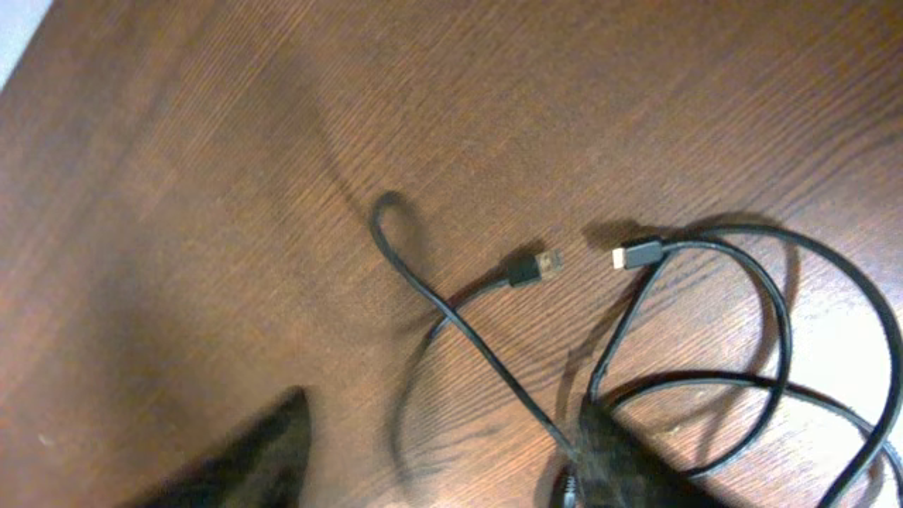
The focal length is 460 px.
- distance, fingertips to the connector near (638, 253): 7.7 in.
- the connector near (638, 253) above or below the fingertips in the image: Above.
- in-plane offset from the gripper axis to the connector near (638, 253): Right: 4.1 in and down: 1.4 in.
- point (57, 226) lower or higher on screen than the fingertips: Higher.
